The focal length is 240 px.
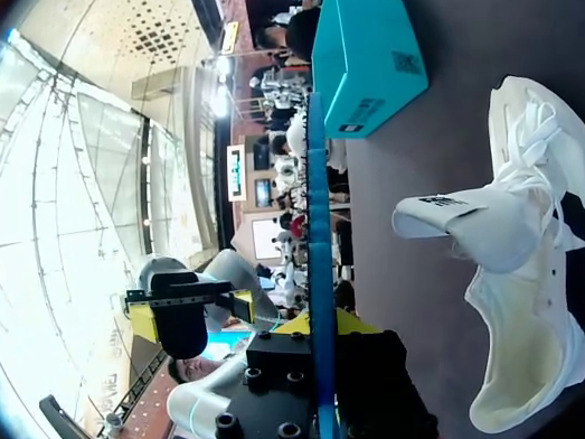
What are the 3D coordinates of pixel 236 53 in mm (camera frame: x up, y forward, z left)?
(4437, 5093, 1687)

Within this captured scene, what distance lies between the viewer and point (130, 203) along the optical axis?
477.1cm

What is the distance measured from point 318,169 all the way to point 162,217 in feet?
21.895

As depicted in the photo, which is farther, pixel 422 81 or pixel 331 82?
pixel 331 82

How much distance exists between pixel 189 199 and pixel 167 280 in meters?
6.899

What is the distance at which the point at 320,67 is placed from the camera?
0.629 metres

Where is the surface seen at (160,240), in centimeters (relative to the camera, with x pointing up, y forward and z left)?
(-53.2, 564.4, 359.5)

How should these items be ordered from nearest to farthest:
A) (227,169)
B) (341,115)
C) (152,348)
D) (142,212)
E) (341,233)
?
(341,115) → (341,233) → (152,348) → (142,212) → (227,169)

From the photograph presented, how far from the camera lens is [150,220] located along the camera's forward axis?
17.548 feet

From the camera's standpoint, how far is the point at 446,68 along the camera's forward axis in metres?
0.233

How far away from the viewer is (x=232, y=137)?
21.533 feet

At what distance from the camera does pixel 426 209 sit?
0.297 feet

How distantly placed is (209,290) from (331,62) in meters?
0.724

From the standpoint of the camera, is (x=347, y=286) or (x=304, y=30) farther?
(x=347, y=286)

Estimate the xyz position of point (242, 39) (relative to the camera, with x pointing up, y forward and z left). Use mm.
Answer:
(4776, 4887, 1558)

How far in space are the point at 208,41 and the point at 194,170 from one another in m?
3.787

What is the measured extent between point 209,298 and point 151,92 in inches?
271.27

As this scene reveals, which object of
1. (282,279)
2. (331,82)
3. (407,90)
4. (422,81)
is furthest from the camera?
(282,279)

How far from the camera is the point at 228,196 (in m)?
6.939

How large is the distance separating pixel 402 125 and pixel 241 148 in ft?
21.667

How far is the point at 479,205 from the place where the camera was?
0.078 m

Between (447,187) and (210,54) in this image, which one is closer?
(447,187)

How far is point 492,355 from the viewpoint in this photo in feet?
0.360
